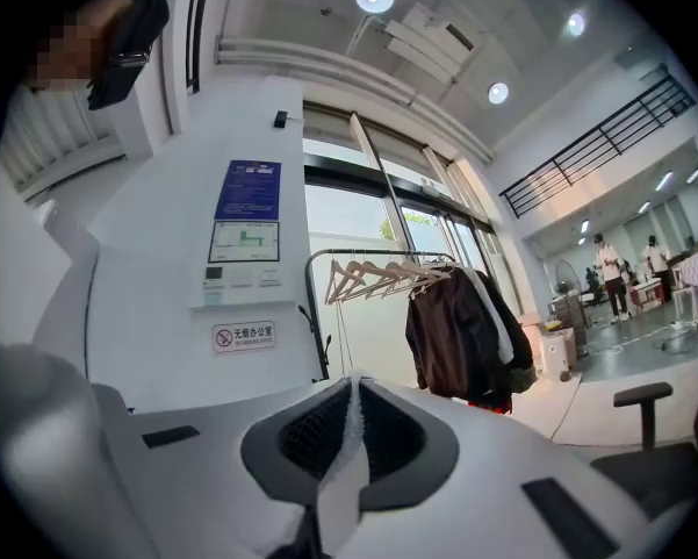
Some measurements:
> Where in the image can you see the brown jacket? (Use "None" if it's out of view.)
column 457, row 331
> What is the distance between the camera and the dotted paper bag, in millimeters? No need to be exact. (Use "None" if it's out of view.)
None
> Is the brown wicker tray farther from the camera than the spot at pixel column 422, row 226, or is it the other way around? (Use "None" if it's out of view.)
None
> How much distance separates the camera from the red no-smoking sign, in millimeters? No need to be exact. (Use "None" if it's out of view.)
614mm.
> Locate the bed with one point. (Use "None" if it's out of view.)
None
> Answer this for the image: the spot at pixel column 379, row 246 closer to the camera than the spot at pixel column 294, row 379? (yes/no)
No.
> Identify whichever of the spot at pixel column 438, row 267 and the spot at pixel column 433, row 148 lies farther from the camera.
The spot at pixel column 433, row 148.
